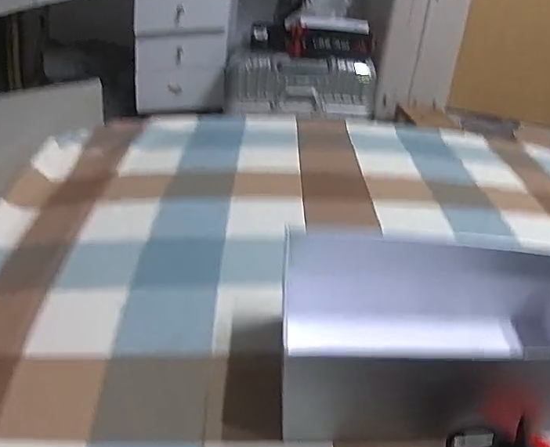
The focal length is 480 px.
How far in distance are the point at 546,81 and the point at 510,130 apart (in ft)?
1.24

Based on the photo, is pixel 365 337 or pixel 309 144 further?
pixel 309 144

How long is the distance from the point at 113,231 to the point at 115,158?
157 mm

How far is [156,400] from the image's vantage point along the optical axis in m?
0.24

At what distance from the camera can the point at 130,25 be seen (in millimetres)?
1920

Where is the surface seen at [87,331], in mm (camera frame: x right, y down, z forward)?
(-122, 60, 287)

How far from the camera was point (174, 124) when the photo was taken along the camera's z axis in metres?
0.61

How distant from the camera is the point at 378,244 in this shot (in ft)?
0.87

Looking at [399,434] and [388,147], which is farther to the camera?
[388,147]

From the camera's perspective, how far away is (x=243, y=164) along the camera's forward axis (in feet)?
1.64

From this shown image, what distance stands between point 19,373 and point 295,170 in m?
0.32

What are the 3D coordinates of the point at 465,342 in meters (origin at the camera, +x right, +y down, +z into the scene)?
(0.118, 0.072, 0.275)

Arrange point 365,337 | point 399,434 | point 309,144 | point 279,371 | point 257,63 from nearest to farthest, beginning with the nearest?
point 399,434 < point 279,371 < point 365,337 < point 309,144 < point 257,63

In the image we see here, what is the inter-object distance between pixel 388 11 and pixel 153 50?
82.4cm

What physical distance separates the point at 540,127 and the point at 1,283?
8.409 feet

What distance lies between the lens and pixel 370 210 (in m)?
0.42

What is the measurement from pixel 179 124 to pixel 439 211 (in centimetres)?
35.1

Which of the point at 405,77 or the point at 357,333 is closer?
the point at 357,333

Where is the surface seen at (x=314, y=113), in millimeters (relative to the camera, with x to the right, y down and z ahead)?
(112, -355, 1523)

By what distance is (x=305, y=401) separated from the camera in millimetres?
197

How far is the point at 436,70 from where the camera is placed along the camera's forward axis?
5.400 ft

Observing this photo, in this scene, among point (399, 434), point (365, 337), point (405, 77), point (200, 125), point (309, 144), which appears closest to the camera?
point (399, 434)

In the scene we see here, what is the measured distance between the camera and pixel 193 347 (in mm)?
275
